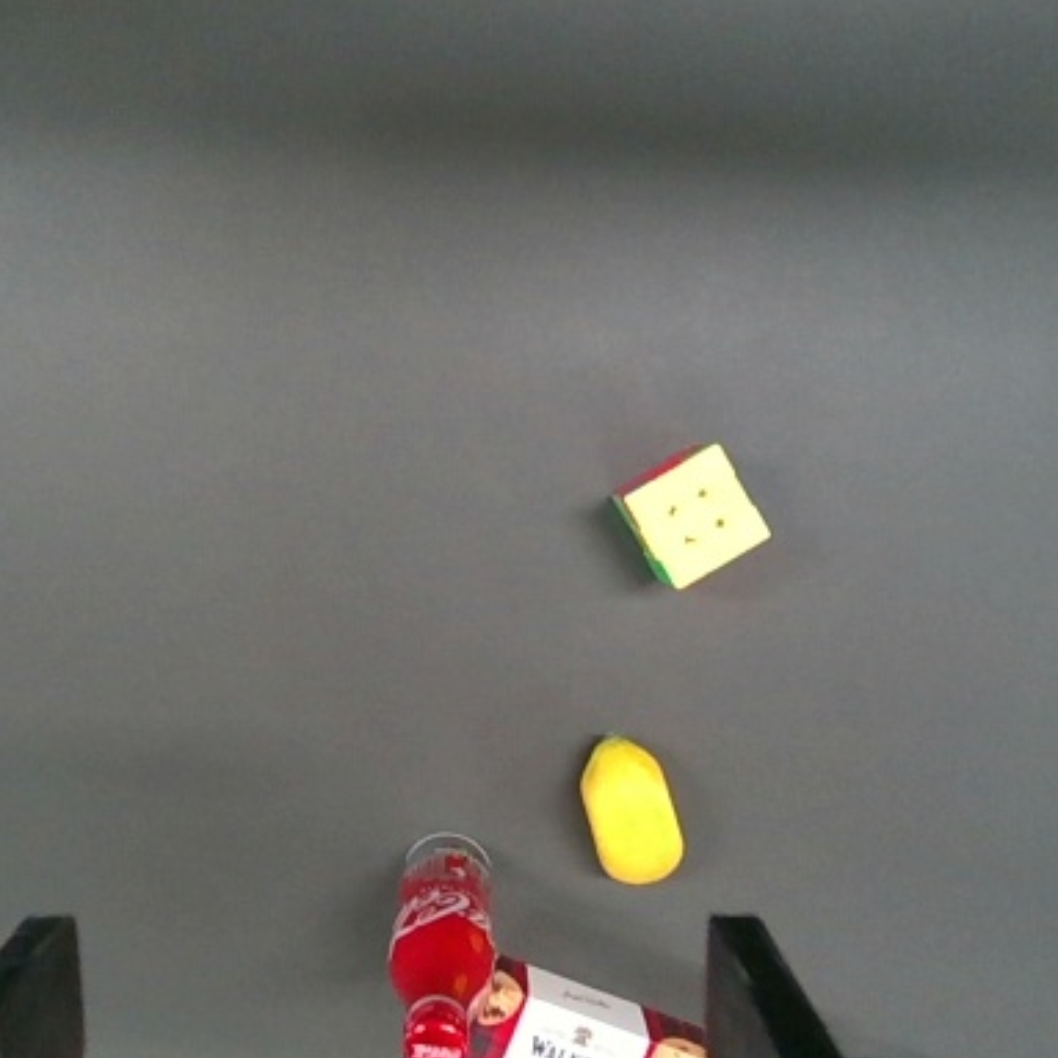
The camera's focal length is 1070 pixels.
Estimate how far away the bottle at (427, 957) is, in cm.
51.0
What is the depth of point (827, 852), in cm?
62.4
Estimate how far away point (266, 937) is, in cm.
63.1
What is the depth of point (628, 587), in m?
0.609
